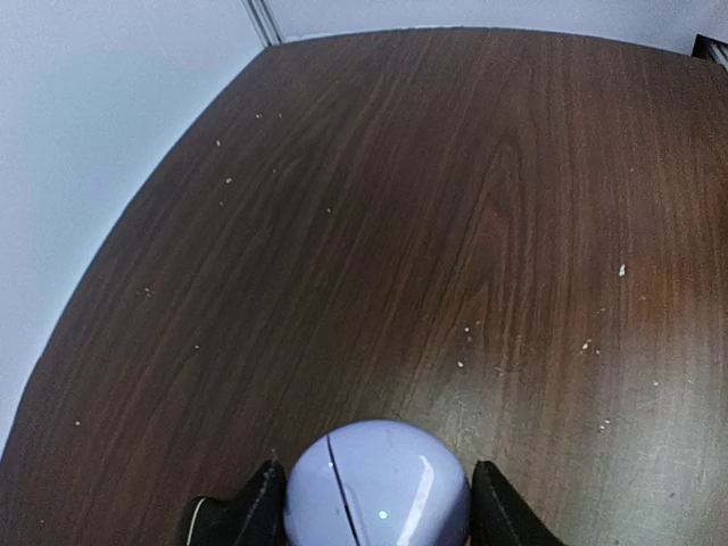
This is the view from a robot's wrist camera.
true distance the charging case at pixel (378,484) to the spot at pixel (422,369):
5.3 inches
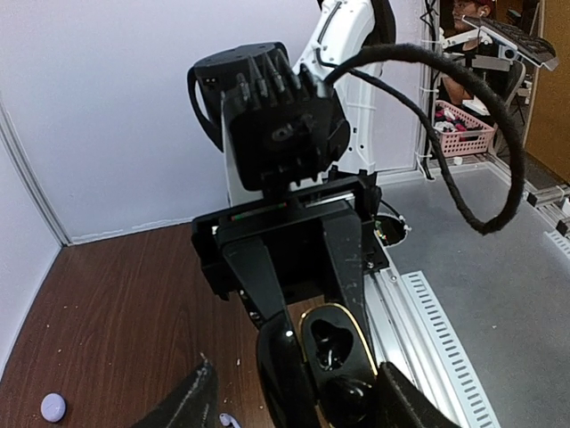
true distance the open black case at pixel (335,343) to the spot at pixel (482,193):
27.2 inches
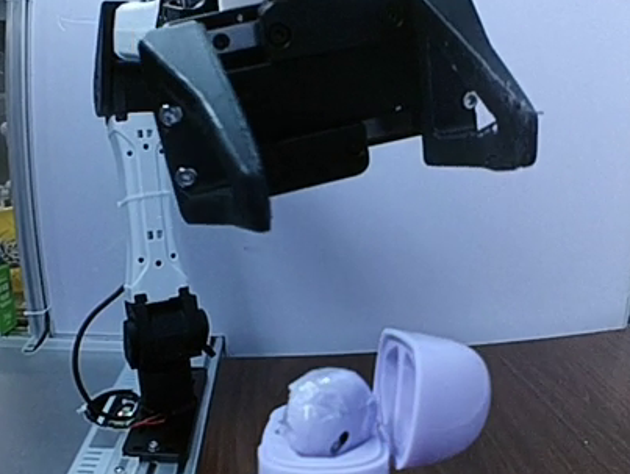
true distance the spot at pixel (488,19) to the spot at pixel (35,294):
31.6 inches
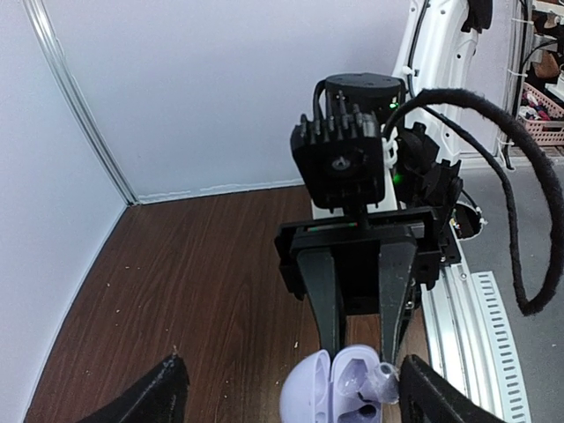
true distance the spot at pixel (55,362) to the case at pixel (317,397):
24.6 inches
